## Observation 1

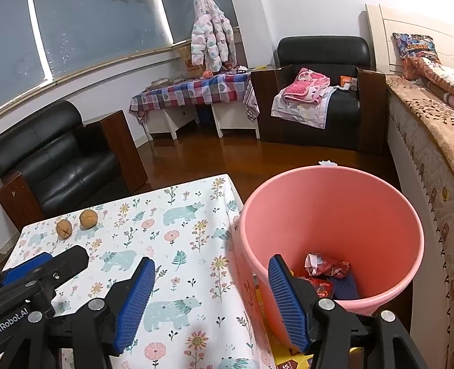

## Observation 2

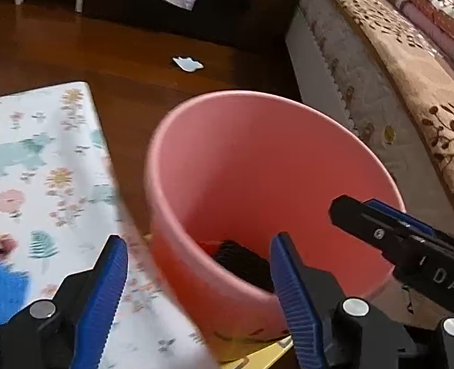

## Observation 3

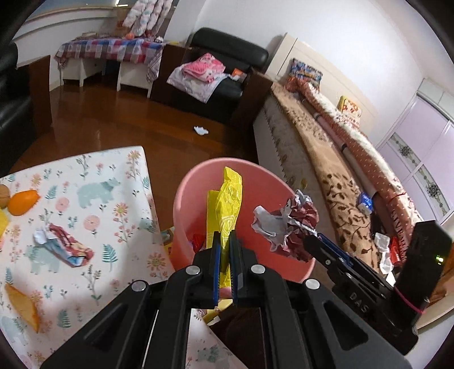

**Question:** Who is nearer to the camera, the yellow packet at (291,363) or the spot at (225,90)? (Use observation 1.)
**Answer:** The yellow packet at (291,363).

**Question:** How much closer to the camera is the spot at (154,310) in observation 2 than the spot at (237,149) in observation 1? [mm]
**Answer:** 1448 millimeters.

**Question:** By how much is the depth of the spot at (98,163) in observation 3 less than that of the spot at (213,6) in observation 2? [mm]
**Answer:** 1093 millimeters.

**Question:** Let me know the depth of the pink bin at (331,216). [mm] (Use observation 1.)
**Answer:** 331 millimeters.

